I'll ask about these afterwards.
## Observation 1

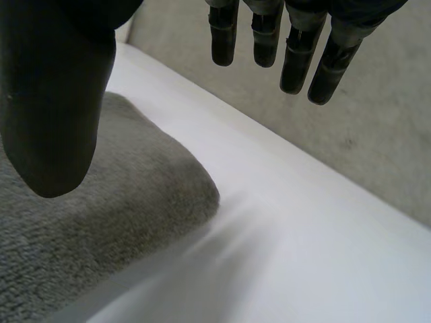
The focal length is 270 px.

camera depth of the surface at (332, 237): 361 mm
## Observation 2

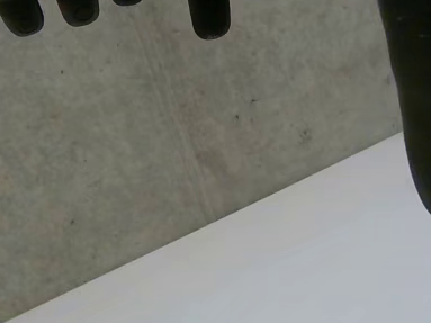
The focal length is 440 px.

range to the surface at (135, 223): 716 mm
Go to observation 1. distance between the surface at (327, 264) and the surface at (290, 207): 94 mm
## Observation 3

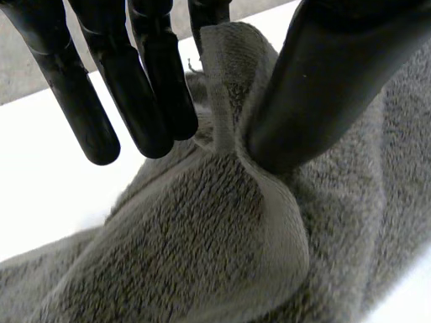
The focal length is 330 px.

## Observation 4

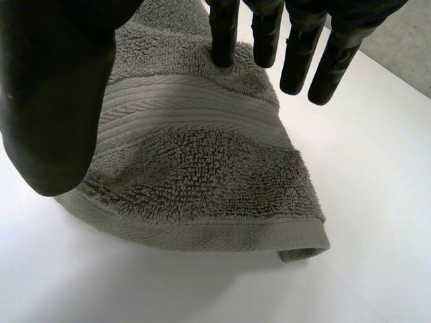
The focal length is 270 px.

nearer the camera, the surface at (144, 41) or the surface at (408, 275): The surface at (144, 41)
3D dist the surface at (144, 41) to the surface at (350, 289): 241 mm
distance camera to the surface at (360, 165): 315 mm
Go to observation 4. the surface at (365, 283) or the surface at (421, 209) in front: The surface at (365, 283)
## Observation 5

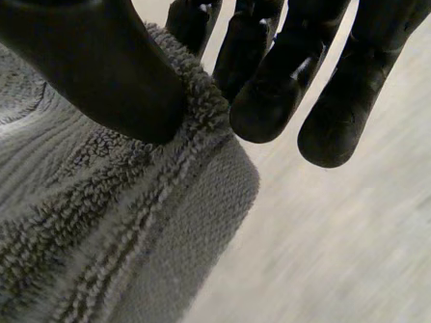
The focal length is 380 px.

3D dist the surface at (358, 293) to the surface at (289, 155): 213 mm
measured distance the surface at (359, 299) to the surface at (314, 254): 82 mm
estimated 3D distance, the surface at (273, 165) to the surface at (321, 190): 79 mm
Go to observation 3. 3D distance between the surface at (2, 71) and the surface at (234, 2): 488 mm
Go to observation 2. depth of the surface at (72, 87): 645 mm
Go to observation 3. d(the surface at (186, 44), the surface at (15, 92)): 337 mm
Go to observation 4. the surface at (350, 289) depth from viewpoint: 213 mm
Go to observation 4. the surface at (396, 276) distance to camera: 236 mm
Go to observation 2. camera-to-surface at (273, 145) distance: 774 mm
